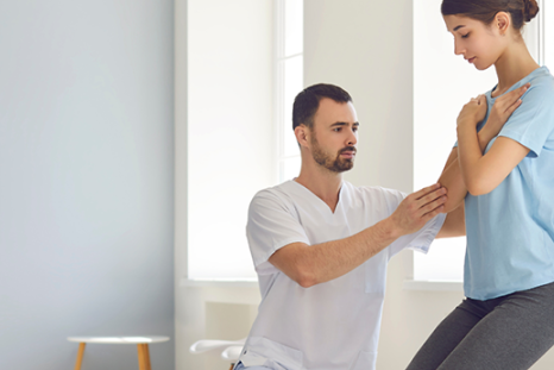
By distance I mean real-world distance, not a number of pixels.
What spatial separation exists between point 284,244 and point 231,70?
4.17 meters

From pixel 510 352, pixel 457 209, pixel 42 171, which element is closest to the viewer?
pixel 510 352

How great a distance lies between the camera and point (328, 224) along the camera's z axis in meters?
2.71

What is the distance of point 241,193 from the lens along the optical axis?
6.59m

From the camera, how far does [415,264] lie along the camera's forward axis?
14.2ft

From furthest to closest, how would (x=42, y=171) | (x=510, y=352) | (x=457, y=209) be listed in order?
(x=42, y=171)
(x=457, y=209)
(x=510, y=352)

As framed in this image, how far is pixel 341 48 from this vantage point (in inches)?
191

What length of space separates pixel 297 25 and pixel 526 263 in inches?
177

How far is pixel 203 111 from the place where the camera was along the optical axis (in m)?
6.55

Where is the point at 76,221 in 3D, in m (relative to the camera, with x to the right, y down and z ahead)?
(-1.17, 0.22, 6.42)

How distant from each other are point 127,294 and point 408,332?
2626 mm

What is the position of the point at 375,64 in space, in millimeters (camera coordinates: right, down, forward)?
(415, -507, 4638)

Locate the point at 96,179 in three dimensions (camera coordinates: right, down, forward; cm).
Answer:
(-106, -3, 648)

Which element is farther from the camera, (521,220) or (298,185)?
(298,185)

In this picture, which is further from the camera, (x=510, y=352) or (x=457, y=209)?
(x=457, y=209)

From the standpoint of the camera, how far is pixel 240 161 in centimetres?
661

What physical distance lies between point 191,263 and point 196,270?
52mm

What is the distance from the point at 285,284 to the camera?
2682 mm

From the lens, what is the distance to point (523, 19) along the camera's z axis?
2.34m

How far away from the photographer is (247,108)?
6.65 metres

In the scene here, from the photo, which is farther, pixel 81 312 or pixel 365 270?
pixel 81 312

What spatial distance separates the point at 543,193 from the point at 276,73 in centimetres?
455

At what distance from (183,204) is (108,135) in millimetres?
604
